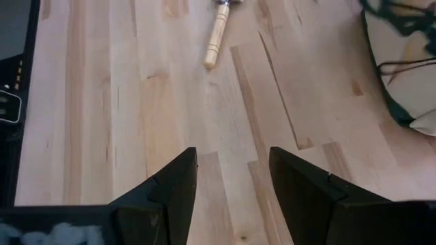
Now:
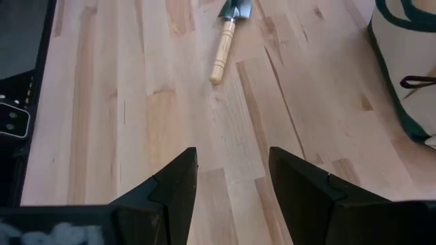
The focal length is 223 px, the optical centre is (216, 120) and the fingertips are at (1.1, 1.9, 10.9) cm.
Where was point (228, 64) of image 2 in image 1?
[222, 49]
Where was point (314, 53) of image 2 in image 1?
[308, 38]
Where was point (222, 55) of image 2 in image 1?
[216, 39]
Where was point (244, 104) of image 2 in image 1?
[238, 89]
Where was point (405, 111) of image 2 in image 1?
[391, 97]
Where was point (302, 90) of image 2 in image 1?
[295, 75]
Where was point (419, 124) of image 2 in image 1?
[405, 108]
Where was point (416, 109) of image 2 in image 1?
[402, 94]
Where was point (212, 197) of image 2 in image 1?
[207, 179]
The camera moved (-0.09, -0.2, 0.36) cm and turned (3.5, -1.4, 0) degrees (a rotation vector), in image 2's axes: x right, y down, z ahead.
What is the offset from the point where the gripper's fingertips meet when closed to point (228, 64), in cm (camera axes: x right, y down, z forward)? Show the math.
Match in image 1: (222, 49)
Lens distortion: small
Without the rotation = (222, 49) rotated by (-3.5, 1.4, 0) degrees = (227, 64)
Parallax in x = 227 - 228 = -1 px, too small to triangulate
Depth ≈ 30.2 cm
Right of the camera = (x - centre x) * depth / focal length = (228 - 216) * 30.2 / 223 = 1.6 cm
Down from the camera = (y - centre y) * depth / focal length = (64 - 120) * 30.2 / 223 = -7.6 cm
Offset = (right, down, depth) - fingertips = (1.6, -7.6, 30.2) - (1.1, 1.9, 10.9) = (0.5, -9.5, 19.3) cm
Would the fingertips close on that exact spot? no
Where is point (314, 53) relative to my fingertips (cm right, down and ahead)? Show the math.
Match in image 1: (308, 38)
Lens distortion: small
Without the rotation = (308, 38) rotated by (-3.5, 1.4, 0) degrees = (312, 52)
Parallax in x = 312 - 314 = -2 px, too small to triangulate
Depth ≈ 28.0 cm
Right of the camera ≈ 12.4 cm
Down from the camera ≈ -8.6 cm
Offset = (right, down, depth) - fingertips = (12.4, -8.6, 28.0) - (1.1, 1.9, 10.9) = (11.3, -10.5, 17.1) cm
Would the fingertips close on that exact spot? no
